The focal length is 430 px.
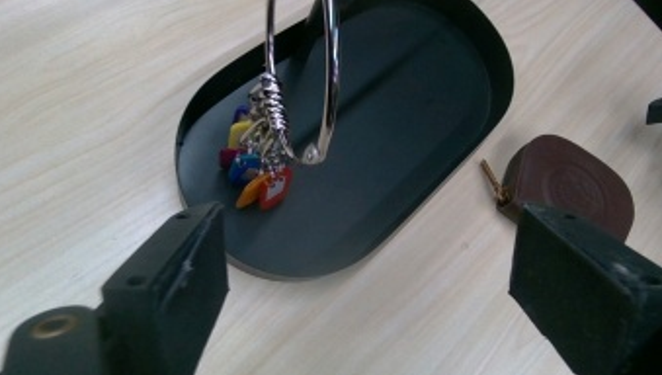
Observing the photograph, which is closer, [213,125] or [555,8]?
[213,125]

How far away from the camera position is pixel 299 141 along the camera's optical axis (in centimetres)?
30.8

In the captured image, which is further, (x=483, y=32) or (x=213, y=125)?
(x=483, y=32)

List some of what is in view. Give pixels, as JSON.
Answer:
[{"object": "ring", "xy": [332, 63]}]

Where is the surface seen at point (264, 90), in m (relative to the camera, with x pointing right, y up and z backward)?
(-0.033, 0.048, -0.213)

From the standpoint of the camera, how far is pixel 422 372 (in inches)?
11.01

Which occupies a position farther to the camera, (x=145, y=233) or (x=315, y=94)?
(x=315, y=94)

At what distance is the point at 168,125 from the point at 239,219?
3.14 inches

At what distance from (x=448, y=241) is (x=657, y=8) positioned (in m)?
0.446

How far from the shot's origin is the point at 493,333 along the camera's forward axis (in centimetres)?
30.5

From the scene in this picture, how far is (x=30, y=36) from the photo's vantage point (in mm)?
277

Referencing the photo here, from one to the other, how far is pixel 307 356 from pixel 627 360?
22.0 centimetres

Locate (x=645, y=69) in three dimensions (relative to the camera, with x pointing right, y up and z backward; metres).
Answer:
(0.339, 0.127, -0.461)

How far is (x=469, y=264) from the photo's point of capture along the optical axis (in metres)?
0.317

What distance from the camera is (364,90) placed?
0.339 meters

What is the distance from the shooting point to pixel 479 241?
326mm

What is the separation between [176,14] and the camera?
0.314 meters

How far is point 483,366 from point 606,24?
39.8cm
